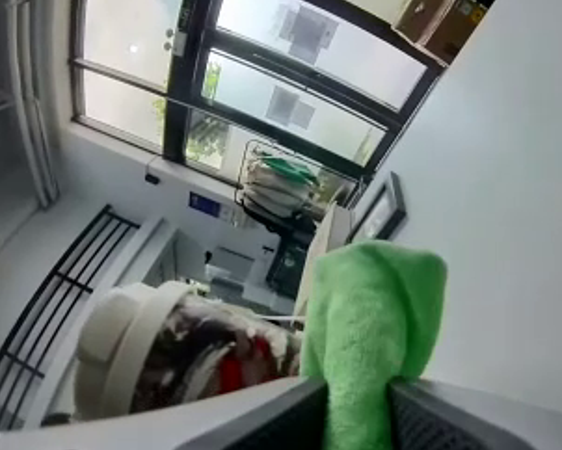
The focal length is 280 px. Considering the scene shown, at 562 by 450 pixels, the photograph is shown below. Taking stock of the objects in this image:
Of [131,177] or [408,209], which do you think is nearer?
[408,209]

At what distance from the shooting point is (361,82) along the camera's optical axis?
2.72m

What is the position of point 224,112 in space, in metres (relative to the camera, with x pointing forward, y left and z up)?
(3.352, 0.714, 1.342)

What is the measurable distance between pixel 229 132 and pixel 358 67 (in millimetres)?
1738

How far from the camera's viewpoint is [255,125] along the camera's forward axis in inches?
131.77

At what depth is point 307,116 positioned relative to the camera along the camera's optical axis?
10.338 feet

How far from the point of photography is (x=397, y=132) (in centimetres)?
294.6

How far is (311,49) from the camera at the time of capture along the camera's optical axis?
104.20 inches

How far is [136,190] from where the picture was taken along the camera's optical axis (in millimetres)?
4246

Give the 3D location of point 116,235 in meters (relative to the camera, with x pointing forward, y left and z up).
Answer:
(4.403, 2.634, -0.141)

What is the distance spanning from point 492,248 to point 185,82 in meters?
3.72

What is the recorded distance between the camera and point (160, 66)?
319.9 centimetres

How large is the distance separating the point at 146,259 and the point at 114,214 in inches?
47.35

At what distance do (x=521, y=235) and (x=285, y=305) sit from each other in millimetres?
4424

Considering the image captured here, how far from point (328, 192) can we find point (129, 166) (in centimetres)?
287.0

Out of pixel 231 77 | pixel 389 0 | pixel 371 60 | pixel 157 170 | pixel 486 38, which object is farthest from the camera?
pixel 157 170

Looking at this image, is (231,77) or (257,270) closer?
(231,77)

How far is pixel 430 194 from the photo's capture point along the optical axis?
0.27m

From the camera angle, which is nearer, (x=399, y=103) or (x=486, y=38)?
(x=486, y=38)

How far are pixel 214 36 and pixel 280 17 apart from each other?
2.450 ft

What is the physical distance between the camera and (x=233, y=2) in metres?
2.54

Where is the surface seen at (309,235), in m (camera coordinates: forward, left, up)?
(3.765, -0.382, -0.137)

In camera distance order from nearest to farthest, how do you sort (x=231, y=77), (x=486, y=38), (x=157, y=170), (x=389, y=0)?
(x=486, y=38) < (x=389, y=0) < (x=231, y=77) < (x=157, y=170)
